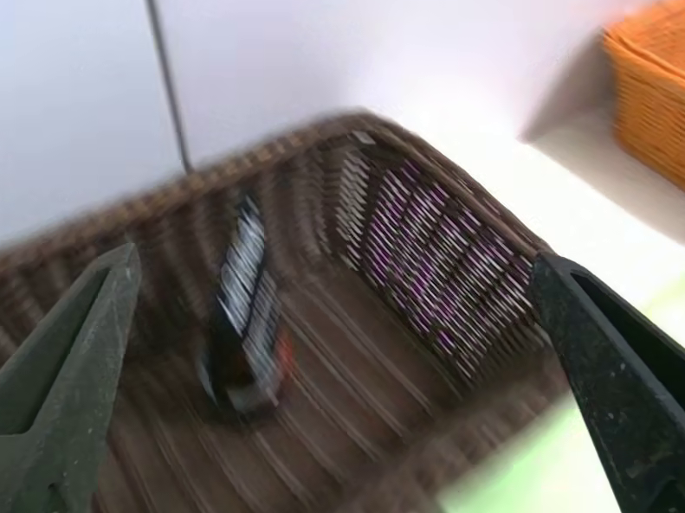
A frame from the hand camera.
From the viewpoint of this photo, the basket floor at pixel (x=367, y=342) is 0.346 m away.
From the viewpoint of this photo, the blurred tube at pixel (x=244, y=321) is 0.263 m away.
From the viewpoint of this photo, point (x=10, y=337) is 0.269 m away.
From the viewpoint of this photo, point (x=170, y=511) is 0.276 m away.
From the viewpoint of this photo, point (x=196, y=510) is 0.277 m away.
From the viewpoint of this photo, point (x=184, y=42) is 0.250 m away.
